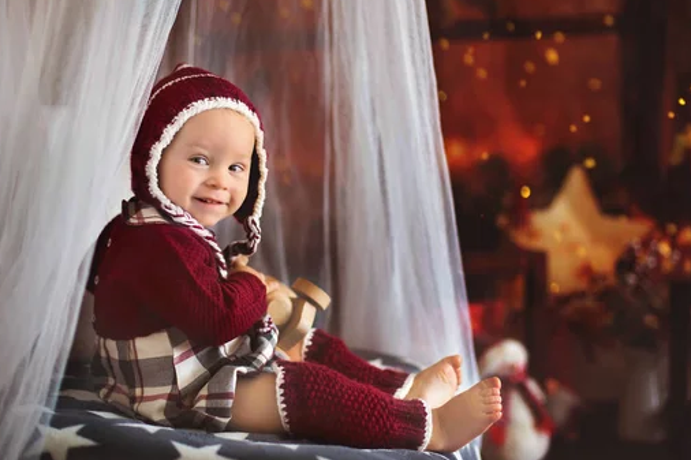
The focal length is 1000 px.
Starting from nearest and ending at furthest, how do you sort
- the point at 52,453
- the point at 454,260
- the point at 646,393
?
the point at 52,453, the point at 454,260, the point at 646,393

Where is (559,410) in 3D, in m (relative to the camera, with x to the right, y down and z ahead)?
(0.59, 0.50, 2.73)

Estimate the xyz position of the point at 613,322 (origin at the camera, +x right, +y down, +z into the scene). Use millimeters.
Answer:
(764, 264, 2834)

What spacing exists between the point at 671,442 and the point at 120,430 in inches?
70.7

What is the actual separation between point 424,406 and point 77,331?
2.27 feet

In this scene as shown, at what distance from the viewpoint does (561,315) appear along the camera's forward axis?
2.91 m

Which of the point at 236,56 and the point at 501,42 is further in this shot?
the point at 501,42

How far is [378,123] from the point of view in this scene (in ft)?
5.84

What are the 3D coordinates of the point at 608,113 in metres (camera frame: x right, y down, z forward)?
(0.80, -0.35, 3.02)

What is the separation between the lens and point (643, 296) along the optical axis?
2830mm

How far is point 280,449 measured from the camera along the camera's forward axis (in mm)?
1259

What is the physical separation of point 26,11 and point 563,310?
1.98m

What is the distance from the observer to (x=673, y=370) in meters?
2.71

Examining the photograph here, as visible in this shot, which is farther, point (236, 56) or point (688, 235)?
point (688, 235)

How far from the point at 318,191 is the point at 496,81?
1.23m

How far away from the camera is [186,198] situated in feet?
4.73

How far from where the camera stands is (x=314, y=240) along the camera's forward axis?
6.73ft

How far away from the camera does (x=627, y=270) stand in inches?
111

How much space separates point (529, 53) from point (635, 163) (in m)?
0.46

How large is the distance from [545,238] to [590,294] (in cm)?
24

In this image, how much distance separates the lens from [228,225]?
1.95m

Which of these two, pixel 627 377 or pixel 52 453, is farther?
pixel 627 377

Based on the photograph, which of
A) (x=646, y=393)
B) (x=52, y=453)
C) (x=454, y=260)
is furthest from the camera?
(x=646, y=393)
